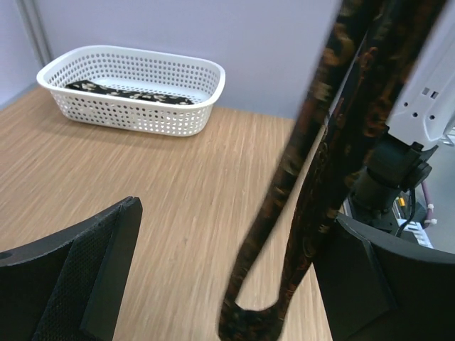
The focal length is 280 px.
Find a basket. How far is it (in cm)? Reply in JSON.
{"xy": [111, 67], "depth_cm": 69.5}
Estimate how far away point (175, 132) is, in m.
0.559
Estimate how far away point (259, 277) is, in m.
0.367
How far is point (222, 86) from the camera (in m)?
0.581
